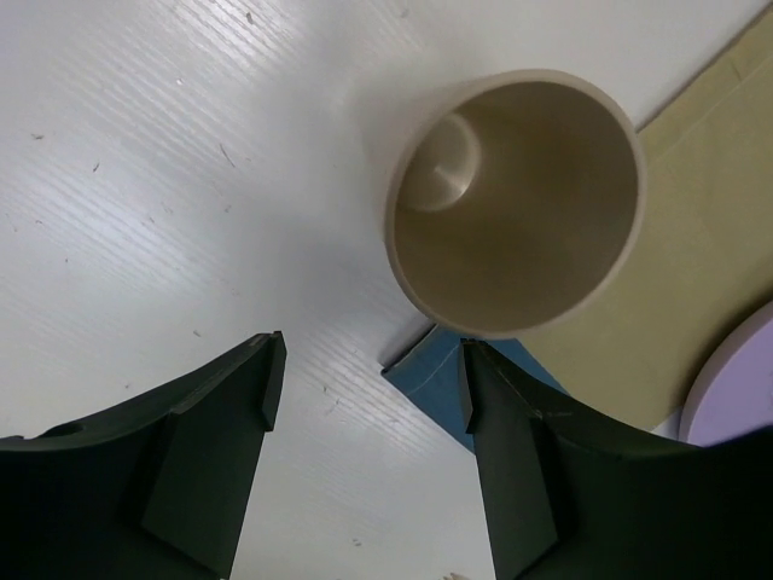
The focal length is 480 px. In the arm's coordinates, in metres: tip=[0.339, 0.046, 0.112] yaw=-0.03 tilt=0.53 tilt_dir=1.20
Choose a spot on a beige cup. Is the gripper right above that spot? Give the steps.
Beige cup: at (516, 199)
Where the gripper would land: (338, 255)
Offset right in the image ≈ 0.073 m
Offset up in the image ≈ 0.033 m
Image right, in the arm's axes = (cos(yaw), sin(yaw)) = (cos(-0.03), sin(-0.03)) = (1.000, -0.030)
Image up, in the arm's axes = (-sin(yaw), cos(yaw)) = (0.030, 1.000)
Move = offset right × image right + offset up × image up = 0.073 × (1.000, -0.030) + 0.033 × (0.030, 1.000) = (0.074, 0.031) m
New position = tip + move = (0.339, 0.046) + (0.074, 0.031) = (0.413, 0.077) m
Distance to move = √(0.074² + 0.031²) = 0.080 m
Lined up (within 0.02 m)? 0.080 ≥ 0.02, so no
